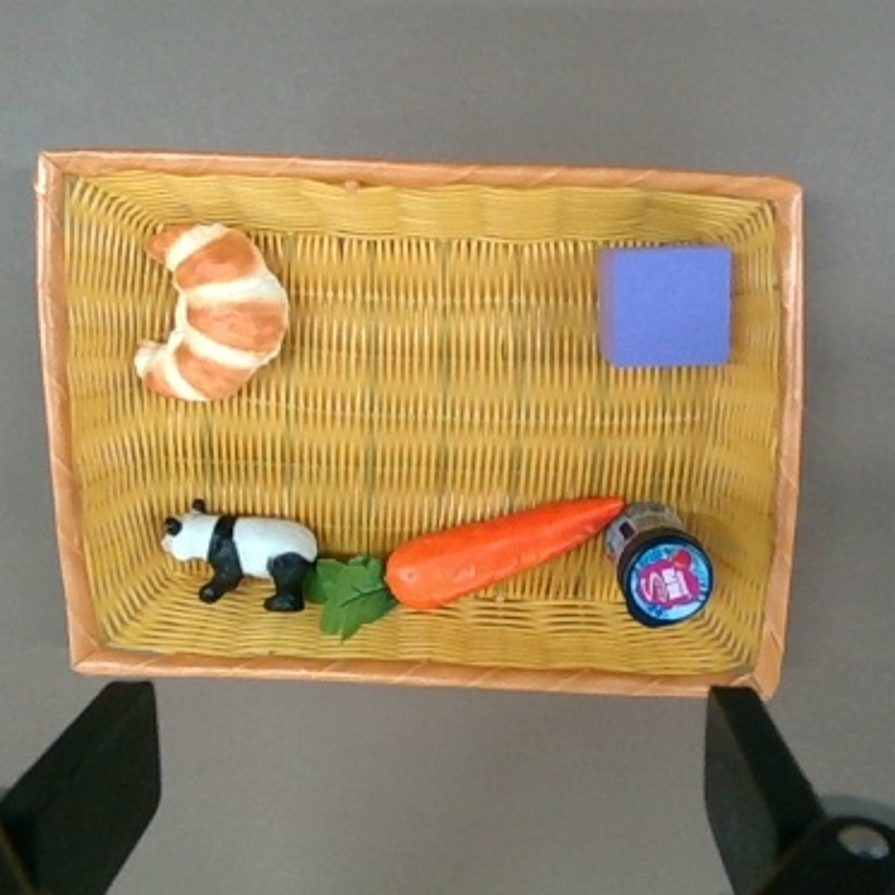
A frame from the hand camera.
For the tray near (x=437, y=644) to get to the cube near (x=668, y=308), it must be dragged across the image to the right.
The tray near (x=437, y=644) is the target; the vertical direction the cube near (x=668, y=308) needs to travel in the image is down.
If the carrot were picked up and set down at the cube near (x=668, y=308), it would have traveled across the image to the right.
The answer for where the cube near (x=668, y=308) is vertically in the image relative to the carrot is up.
